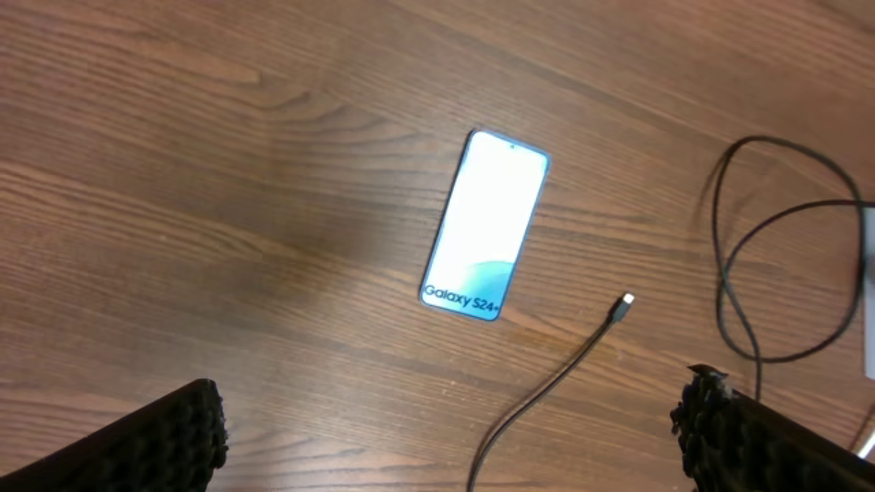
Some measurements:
[request] How deep is the phone at (506, 166) relative to the fingertips, in the gripper's pointing direction? Round it. Spell it out.
[reply] Thirty-one centimetres.
[request] Work out how far left or right the phone at (506, 166) is from the claw. Round it. Spell it out.
[reply] Six centimetres right.
